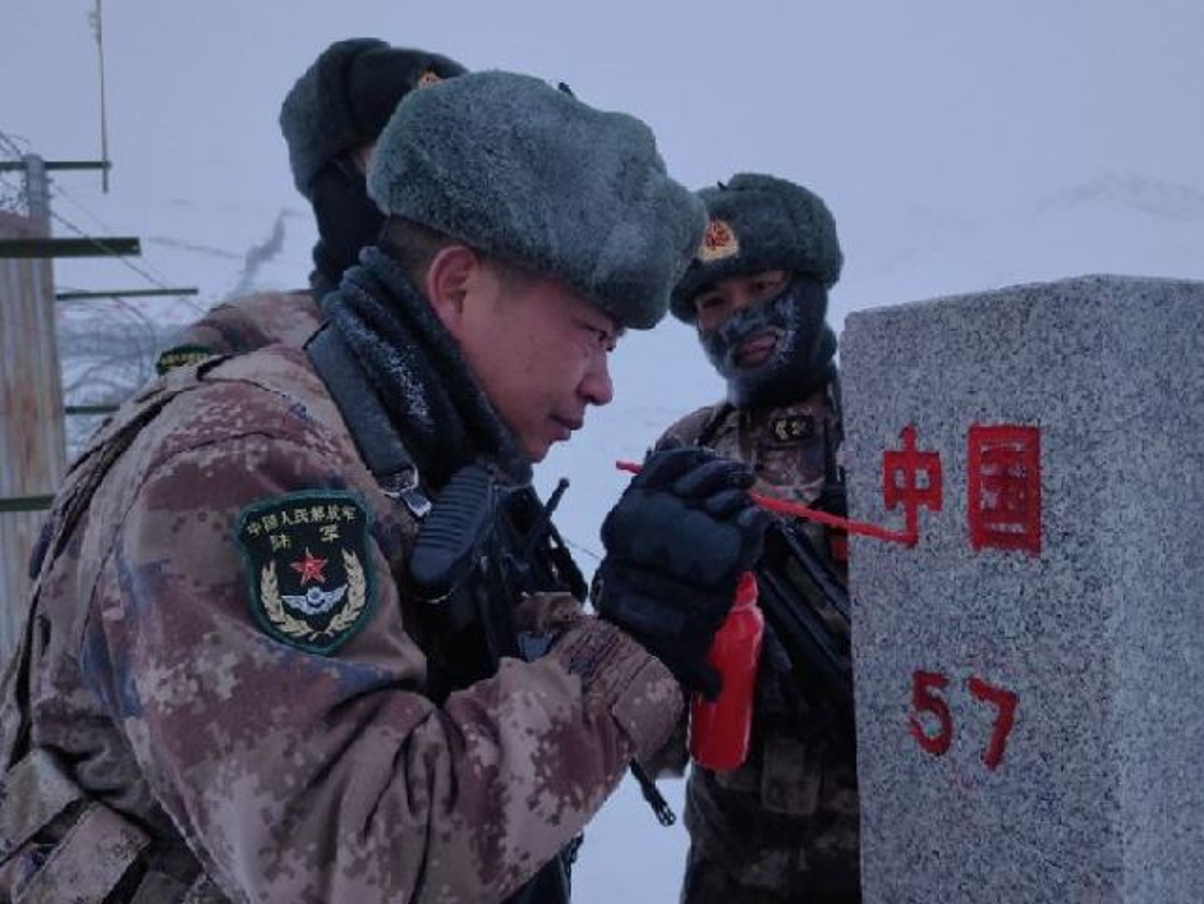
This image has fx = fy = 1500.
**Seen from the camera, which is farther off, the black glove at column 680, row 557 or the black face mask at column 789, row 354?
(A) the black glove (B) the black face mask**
(B) the black face mask

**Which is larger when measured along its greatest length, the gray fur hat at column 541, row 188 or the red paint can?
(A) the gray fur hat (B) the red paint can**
(A) the gray fur hat

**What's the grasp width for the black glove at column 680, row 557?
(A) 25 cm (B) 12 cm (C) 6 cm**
(B) 12 cm

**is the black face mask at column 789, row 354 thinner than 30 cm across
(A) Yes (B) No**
(A) Yes

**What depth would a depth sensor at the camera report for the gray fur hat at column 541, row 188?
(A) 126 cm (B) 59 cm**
(A) 126 cm

